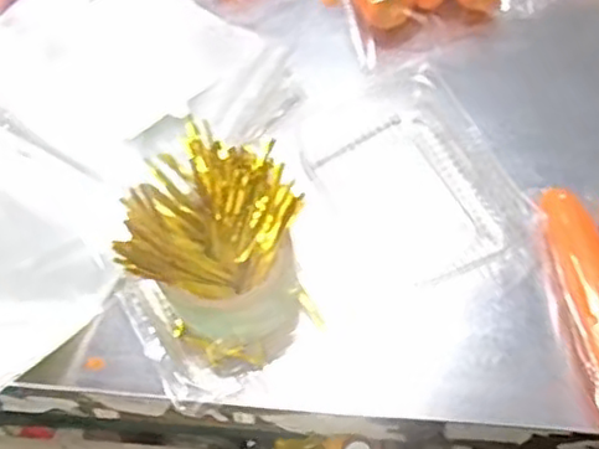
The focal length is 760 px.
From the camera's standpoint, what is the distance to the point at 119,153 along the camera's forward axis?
0.632 metres

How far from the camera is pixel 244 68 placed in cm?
65.6

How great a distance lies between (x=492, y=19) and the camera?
2.243 ft

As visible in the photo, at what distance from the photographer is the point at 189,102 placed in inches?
25.36

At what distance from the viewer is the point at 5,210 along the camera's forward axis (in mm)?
600

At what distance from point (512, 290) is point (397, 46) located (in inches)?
9.28

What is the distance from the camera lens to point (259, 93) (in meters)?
0.650

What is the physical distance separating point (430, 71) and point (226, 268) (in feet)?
0.841

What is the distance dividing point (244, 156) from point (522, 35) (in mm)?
305

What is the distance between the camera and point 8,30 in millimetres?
690

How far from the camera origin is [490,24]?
684 millimetres

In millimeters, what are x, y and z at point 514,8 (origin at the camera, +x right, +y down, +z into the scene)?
(190, -186, 686)

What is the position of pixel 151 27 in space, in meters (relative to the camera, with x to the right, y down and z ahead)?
(-0.114, -0.153, 0.673)

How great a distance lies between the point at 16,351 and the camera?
22.42 inches

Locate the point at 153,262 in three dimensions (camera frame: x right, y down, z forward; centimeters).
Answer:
(-9.0, 2.7, 50.0)
